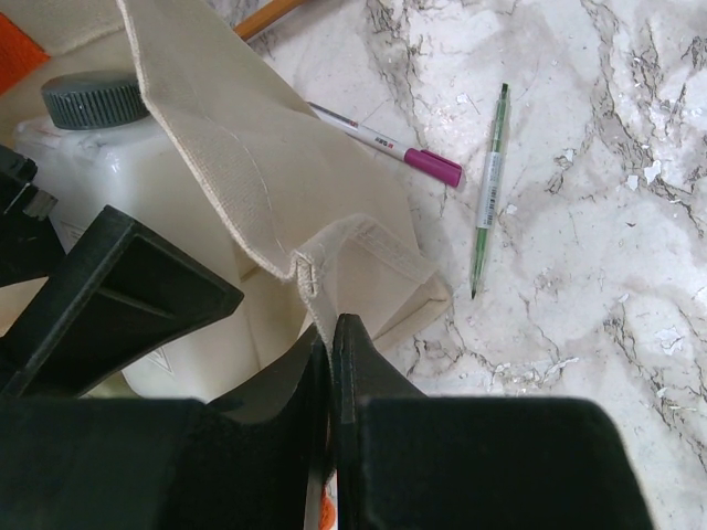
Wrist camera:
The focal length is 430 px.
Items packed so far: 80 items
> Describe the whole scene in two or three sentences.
A cream fabric bag sits on a white surface with grey marble veining, and a white bottle with a dark ribbed cap is inside it. To the right of the bag lie a green pen and a white pen with a purple cap. Black gripper parts cover the bottom and left of the view, with the bag's edge between the two parts at the bottom.
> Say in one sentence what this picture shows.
A black gripper is at the edge of a cream fabric bag holding a white bottle, with pens lying on a marble-patterned surface beside it.
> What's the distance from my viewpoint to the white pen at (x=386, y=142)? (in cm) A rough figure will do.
Around 30 centimeters.
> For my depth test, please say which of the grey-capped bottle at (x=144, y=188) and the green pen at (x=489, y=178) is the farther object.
The more distant is the green pen.
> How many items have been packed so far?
80 items
